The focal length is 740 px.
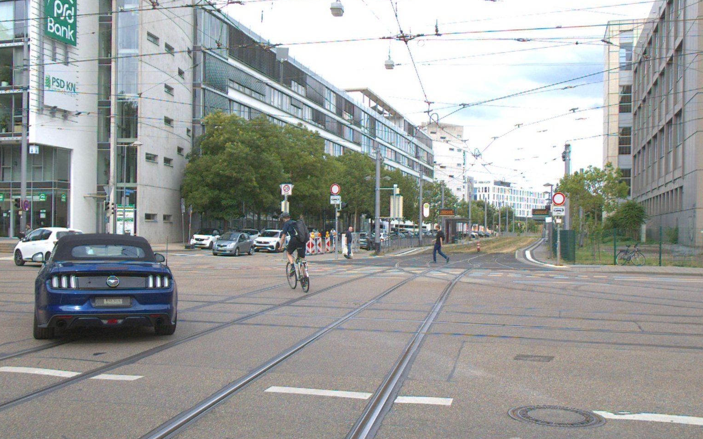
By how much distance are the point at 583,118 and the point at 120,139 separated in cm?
3614

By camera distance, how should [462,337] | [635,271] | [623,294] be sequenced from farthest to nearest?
[635,271], [623,294], [462,337]

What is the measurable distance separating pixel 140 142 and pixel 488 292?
115 feet

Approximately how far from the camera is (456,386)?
732 cm

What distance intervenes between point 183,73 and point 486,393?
197 feet

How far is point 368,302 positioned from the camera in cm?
1606

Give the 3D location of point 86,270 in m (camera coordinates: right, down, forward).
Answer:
(-3.27, 0.60, 9.04)

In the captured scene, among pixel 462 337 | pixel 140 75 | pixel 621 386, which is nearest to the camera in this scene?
pixel 621 386

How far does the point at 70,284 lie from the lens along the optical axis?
29.5ft

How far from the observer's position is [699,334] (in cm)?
1161

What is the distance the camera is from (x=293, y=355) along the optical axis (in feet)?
29.9

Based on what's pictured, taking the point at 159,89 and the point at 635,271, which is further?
the point at 159,89

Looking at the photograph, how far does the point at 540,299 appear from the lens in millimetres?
16862

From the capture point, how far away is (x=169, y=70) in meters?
58.7

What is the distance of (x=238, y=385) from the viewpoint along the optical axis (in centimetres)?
735

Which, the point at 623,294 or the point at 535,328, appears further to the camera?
the point at 623,294

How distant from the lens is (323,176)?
7393 centimetres

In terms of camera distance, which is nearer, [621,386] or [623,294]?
[621,386]

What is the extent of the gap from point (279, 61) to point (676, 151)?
46.9m

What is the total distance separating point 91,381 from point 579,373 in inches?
204

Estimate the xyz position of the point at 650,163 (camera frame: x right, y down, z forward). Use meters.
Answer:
(29.25, -5.20, 73.60)

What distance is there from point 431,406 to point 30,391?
3.77 m

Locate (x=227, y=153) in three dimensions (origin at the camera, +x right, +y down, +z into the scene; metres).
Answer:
(-9.45, -4.81, 55.98)
